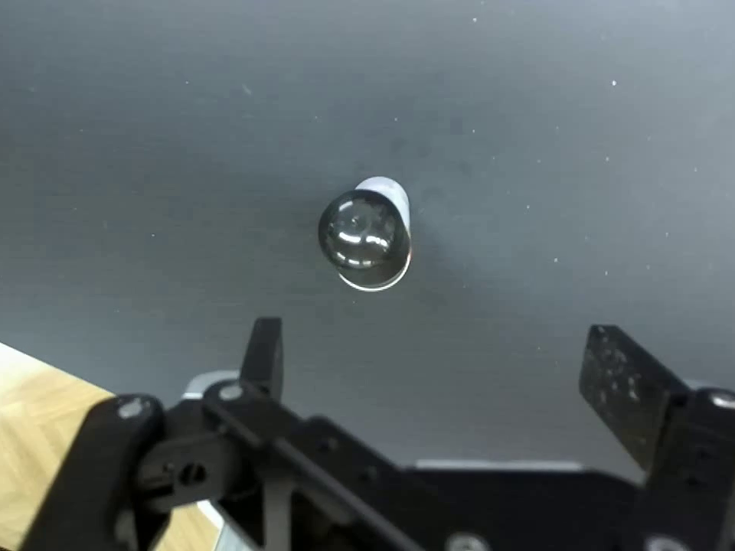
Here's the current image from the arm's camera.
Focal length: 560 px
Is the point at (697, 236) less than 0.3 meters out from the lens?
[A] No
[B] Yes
A
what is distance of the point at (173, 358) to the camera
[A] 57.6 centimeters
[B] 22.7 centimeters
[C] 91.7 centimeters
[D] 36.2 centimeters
A
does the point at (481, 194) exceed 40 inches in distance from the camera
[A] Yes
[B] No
B
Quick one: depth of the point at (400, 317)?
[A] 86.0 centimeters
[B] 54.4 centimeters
B
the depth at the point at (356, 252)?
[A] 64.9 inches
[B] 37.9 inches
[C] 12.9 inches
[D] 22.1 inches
C
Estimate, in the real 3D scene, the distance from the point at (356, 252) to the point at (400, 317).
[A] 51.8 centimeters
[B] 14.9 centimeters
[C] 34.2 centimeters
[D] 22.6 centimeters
D
